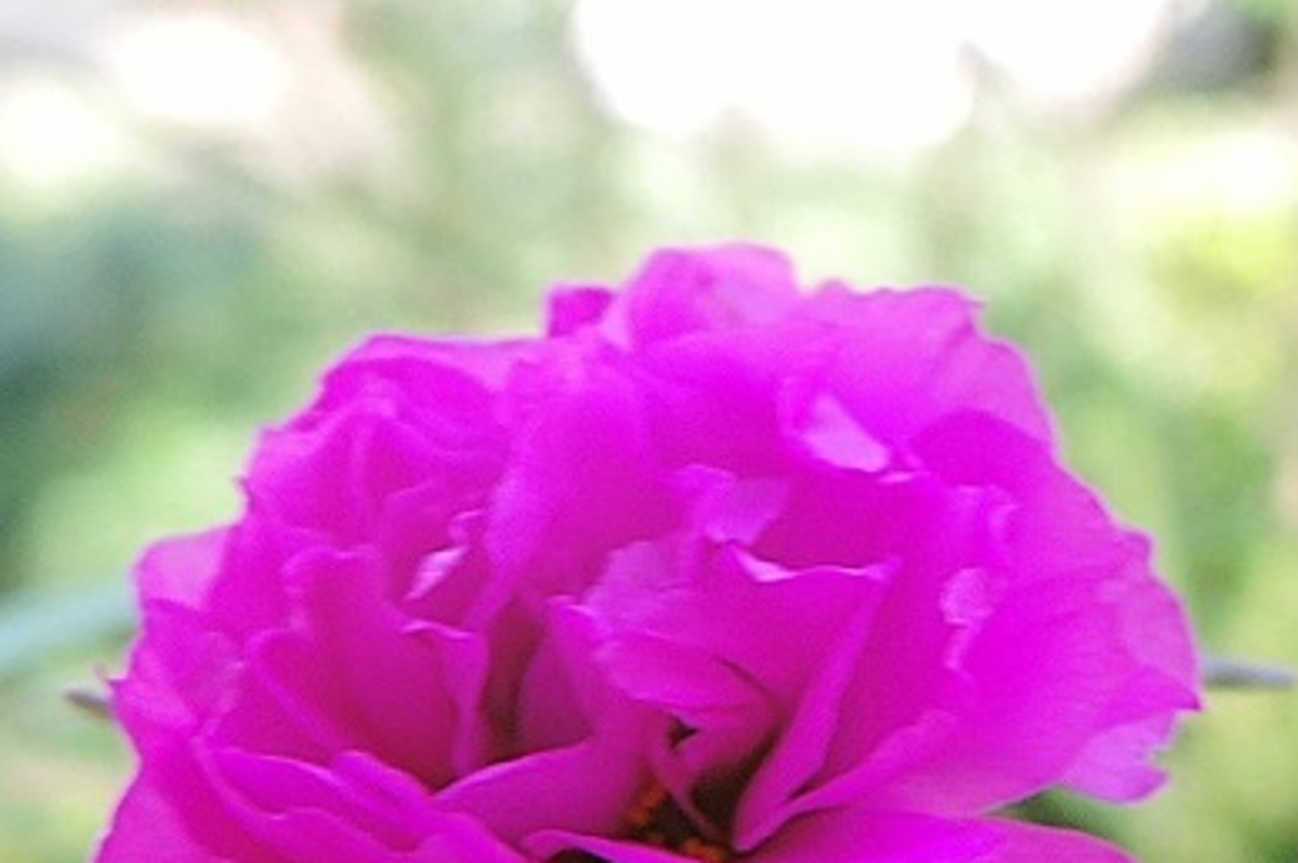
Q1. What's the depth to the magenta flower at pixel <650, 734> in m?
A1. 0.113 meters

